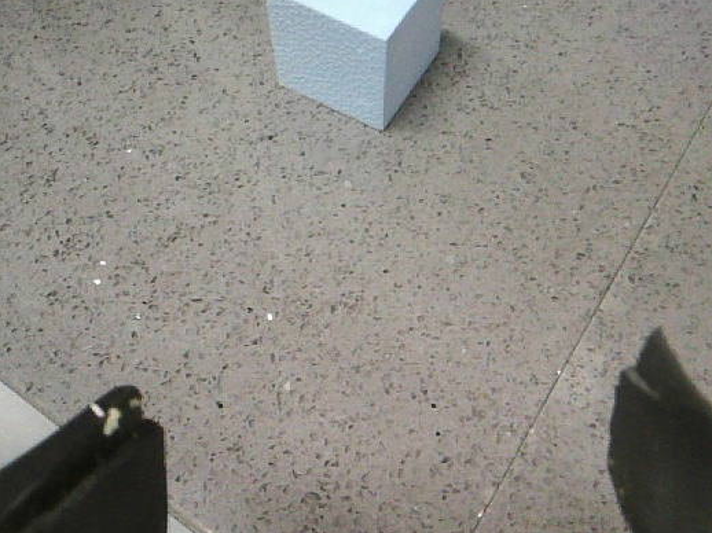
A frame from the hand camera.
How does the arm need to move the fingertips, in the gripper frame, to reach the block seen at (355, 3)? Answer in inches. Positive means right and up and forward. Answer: (-0.3, +2.6, +7.8)
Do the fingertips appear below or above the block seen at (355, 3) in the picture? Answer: below
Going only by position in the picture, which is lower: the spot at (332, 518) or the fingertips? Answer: the spot at (332, 518)
